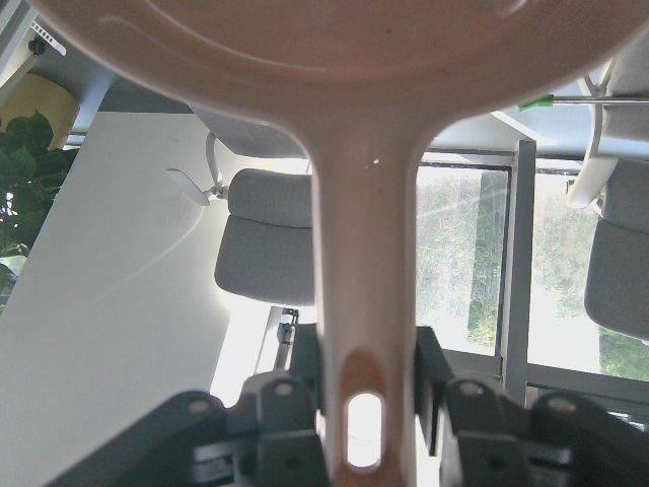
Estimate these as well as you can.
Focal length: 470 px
Which is the closer of the two, the surface at (525, 29) or the surface at (572, 399)?
Answer:
the surface at (572, 399)
Which one's nearer, the surface at (417, 391) or the surface at (203, 455)?
Answer:
the surface at (203, 455)
Say the depth of the surface at (463, 458).
Answer:
~8.2 centimeters
Looking at this photo, what's the depth of the dustpan at (304, 61)?
Answer:
~15.0 centimeters
How far back from the lens is the surface at (475, 81)?
Answer:
~13.6 centimeters
